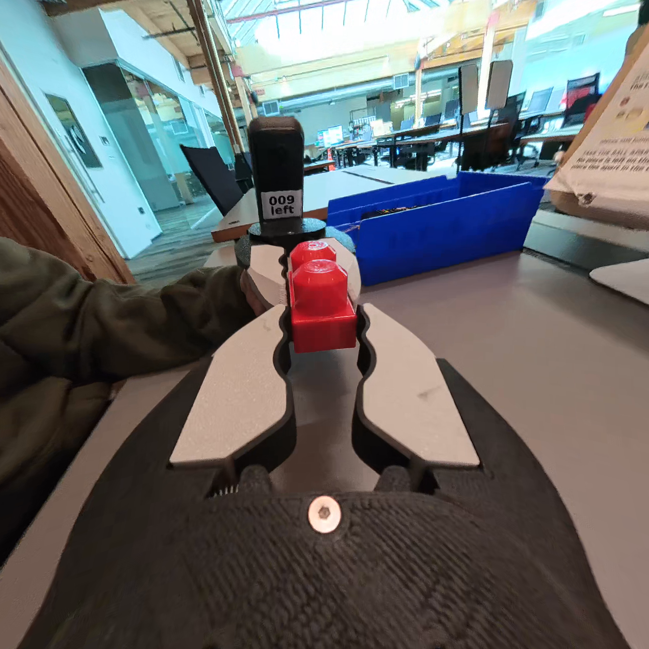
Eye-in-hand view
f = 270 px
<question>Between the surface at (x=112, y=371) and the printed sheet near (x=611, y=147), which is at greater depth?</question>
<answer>surface at (x=112, y=371)</answer>
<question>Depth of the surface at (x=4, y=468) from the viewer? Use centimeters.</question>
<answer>20.5</answer>
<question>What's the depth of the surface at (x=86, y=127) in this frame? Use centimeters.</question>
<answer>373.4</answer>
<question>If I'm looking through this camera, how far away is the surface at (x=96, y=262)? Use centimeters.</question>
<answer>75.6</answer>
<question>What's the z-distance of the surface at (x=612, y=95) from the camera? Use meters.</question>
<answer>0.276</answer>
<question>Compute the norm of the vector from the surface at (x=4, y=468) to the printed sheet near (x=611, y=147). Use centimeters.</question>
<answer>59.2</answer>
